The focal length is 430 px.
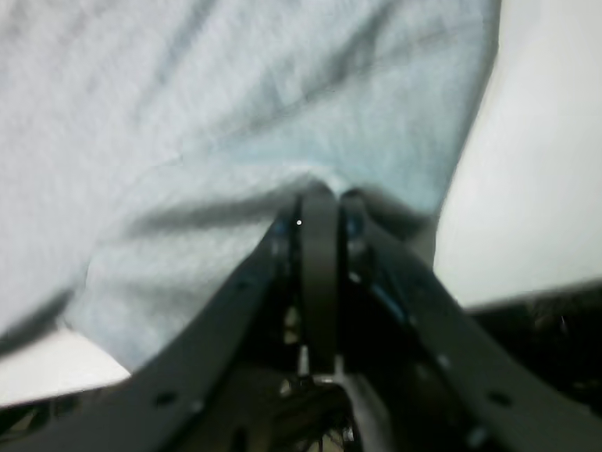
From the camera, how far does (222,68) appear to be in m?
0.215

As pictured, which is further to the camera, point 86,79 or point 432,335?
point 86,79

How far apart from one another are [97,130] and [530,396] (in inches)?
10.12

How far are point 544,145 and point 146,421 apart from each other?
154mm

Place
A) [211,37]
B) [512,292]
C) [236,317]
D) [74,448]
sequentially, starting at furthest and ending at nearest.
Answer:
[211,37], [512,292], [236,317], [74,448]

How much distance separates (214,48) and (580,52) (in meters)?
0.164

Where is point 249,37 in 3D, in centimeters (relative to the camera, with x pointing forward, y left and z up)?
(21.2, 2.3, 8.9)

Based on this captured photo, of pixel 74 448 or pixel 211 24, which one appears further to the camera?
pixel 211 24

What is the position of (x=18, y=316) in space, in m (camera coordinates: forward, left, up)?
(0.253, 0.152, -0.050)

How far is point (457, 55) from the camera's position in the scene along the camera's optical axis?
0.164 m

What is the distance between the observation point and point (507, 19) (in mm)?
163

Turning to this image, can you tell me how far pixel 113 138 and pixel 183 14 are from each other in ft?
0.247

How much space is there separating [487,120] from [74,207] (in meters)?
0.217

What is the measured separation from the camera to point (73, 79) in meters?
0.271

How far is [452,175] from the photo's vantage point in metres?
0.160

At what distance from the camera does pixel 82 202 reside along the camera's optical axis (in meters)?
0.251

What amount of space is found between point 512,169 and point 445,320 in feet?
0.345

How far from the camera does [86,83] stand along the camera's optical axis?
26.6 cm

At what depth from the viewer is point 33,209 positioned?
265 mm

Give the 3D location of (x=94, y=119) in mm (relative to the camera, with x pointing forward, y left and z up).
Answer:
(258, 113, 58)

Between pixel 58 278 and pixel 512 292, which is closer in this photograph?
pixel 512 292

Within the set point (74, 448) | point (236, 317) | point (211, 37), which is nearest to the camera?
point (74, 448)

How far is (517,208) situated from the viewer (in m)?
0.149
